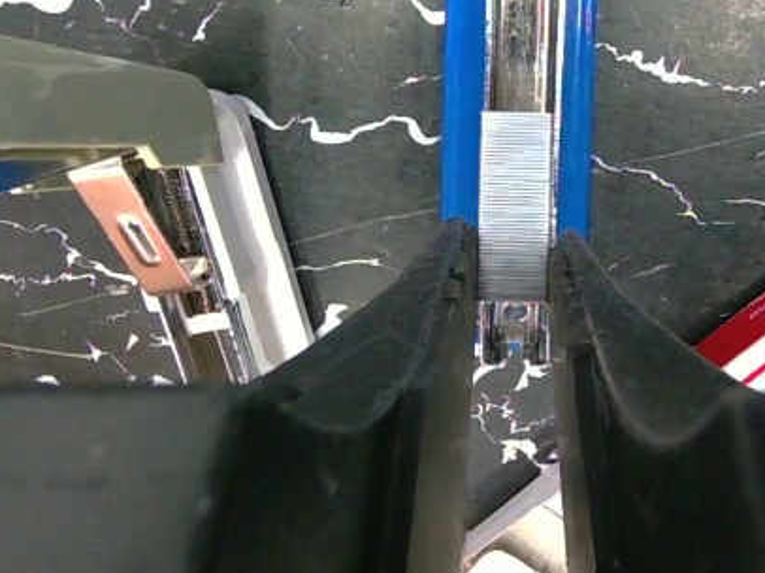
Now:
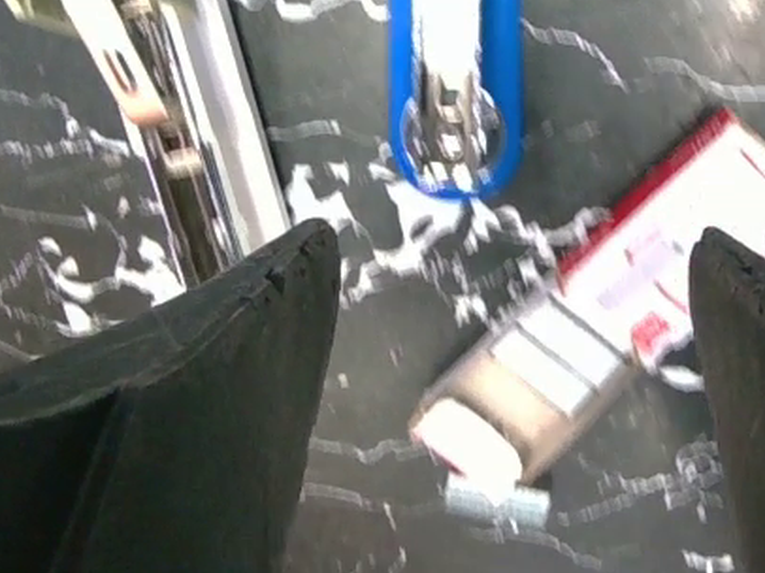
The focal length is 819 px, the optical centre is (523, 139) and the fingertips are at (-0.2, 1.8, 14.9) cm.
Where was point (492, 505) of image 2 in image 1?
out of view
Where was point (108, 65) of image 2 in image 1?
[121, 235]
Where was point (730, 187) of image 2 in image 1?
out of view
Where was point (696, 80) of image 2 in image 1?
out of view
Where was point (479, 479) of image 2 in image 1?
out of view
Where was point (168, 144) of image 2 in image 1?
[190, 304]
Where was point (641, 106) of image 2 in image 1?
[718, 247]
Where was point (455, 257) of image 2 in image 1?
[505, 399]
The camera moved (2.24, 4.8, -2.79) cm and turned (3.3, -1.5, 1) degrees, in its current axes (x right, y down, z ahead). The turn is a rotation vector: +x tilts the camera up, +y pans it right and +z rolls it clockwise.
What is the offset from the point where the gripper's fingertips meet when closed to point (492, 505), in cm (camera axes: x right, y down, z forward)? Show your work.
Same point in image 1: out of view, so can't triangulate
Estimated depth ≈ 25.9 cm
Right of the camera = (x - centre x) · depth / focal length = (492 - 523) · 25.9 / 819 = -1.0 cm
Down from the camera = (y - centre y) · depth / focal length = (505 - 139) · 25.9 / 819 = 11.6 cm
Offset = (right, down, depth) - fingertips = (-1.0, 11.6, 25.9) - (-0.2, 1.8, 14.9) = (-0.8, 9.8, 11.0) cm
Is that point where the fingertips would close? no
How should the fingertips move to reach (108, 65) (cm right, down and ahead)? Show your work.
Same point in image 1: (121, 235)
Lens distortion: small
With the camera's turn undone = (121, 235) rotated by (-3.3, 1.5, -1) degrees = (146, 289)
Disparity in y = 289 - 65 = 224 px
Pixels from centre = 289 - 139 = 150 px
Depth = (focal length · move down - pixels from centre · move ahead) / disparity = (819 · 4.8 - 150 · (-2.79)) / 224 = (3931.2 - (-418.5)) / 224 = 4349.7 / 224 = 19.4 cm
Right of the camera = (x - centre x) · depth / focal length = (108 - 523) · 19.4 / 819 = -9.8 cm
Down from the camera = (y - centre y) · depth / focal length = (65 - 139) · 19.4 / 819 = -1.8 cm
Offset = (right, down, depth) - fingertips = (-9.8, -1.8, 19.4) - (-0.2, 1.8, 14.9) = (-9.6, -3.6, 4.5) cm
Is that point where the fingertips would close? no
